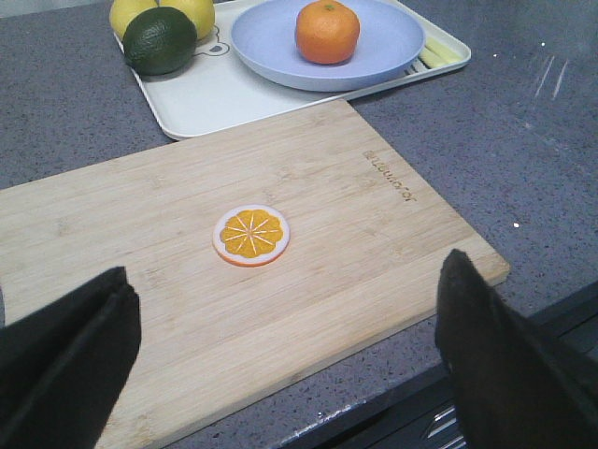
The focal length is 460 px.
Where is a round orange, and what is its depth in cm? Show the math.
Pixel: (327, 32)
Edge pixels: (295, 32), (359, 32)
Span in the image = 359 − 295 = 64 px
Physical span ≈ 7.0 cm
Distance from the camera = focal length × physical span ÷ span in the image = 460 × 7.0 ÷ 64 = 50.3 cm
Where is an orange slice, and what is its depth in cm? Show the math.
Pixel: (249, 238)
Edge pixels: (213, 235), (289, 235)
Span in the image = 289 − 213 = 76 px
Physical span ≈ 5.6 cm
Distance from the camera = focal length × physical span ÷ span in the image = 460 × 5.6 ÷ 76 = 33.9 cm
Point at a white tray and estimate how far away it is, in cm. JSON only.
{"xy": [217, 94], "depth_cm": 49.8}
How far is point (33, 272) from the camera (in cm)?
31.6
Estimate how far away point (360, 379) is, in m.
0.28
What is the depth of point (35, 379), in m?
0.07
